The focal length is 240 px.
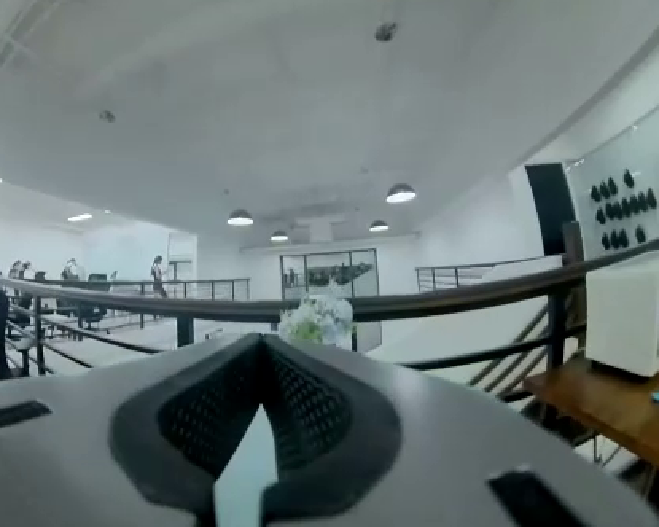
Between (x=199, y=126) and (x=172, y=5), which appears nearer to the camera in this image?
(x=172, y=5)

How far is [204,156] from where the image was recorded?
11.348ft

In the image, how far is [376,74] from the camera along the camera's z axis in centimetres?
244.9

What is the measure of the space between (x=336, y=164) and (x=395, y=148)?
1.10 m

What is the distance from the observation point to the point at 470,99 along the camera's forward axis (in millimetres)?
2724

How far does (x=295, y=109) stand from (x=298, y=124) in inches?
12.20

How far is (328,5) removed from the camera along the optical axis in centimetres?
156.0

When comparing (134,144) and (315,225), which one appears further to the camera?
(315,225)

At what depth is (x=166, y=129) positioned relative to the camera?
103.16 inches

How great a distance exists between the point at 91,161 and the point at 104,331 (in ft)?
8.41

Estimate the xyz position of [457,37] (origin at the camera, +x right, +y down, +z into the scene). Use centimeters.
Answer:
(161.8, -237.0, 194.7)

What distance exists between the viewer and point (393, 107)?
301.9 cm

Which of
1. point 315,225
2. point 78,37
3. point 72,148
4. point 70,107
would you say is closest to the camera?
point 78,37

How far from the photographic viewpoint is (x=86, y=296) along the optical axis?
84.5 cm

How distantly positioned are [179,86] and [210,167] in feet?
5.97

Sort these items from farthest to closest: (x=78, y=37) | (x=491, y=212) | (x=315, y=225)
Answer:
1. (x=315, y=225)
2. (x=491, y=212)
3. (x=78, y=37)

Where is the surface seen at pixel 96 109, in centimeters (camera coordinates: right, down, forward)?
(-266.5, -176.7, 158.6)

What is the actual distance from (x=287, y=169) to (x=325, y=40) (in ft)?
8.37

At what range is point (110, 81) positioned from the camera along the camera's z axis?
156.5cm

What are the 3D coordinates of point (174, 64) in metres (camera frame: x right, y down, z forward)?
(-1.644, -2.233, 1.747)

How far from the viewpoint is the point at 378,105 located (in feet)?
9.74

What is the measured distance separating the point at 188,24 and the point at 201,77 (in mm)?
697
